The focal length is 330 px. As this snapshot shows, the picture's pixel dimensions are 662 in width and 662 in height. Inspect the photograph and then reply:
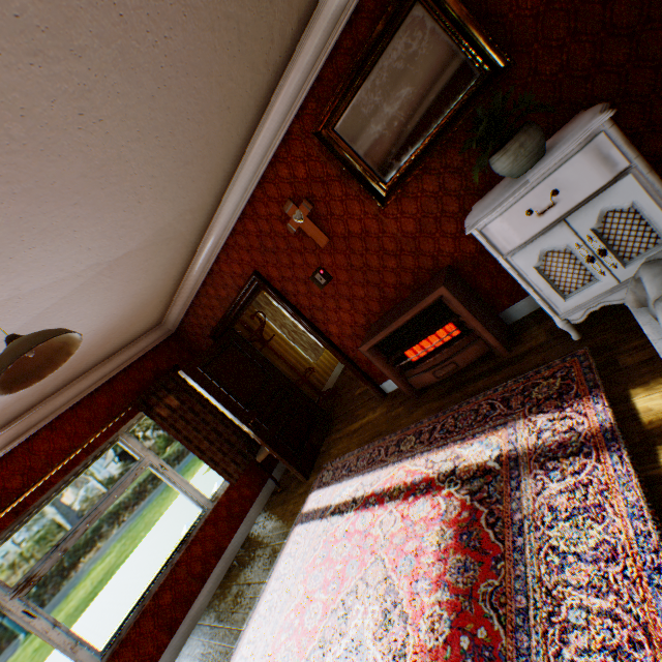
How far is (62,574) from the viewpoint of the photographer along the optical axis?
5247 centimetres

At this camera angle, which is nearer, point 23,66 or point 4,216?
point 23,66

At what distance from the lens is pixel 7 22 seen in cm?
124

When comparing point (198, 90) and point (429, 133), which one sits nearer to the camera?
point (198, 90)

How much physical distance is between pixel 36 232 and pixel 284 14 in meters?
2.27

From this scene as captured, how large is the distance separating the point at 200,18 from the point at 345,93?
1.37 meters

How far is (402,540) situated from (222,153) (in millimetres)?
3595

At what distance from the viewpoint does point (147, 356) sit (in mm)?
5254

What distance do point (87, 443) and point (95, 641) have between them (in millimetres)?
32152

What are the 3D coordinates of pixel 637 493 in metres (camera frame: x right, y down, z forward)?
(1.37, 0.73, 1.48)

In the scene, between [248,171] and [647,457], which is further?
[248,171]

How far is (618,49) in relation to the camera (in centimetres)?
219

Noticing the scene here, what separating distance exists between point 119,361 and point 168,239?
242 centimetres

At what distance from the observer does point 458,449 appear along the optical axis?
8.49 feet

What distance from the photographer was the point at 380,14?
8.37 feet

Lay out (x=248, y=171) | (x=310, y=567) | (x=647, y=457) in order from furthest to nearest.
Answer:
(x=248, y=171)
(x=310, y=567)
(x=647, y=457)

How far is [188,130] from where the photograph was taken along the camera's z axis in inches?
98.5

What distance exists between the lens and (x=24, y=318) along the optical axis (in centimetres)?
262

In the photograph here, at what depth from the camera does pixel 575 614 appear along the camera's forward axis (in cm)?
133

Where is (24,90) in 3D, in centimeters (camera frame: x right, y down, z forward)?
(-135, -106, 145)

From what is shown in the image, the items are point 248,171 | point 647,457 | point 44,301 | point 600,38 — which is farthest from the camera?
point 248,171

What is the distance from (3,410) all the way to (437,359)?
4.57 meters

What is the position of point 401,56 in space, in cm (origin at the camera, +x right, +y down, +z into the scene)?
(56, -217, 262)
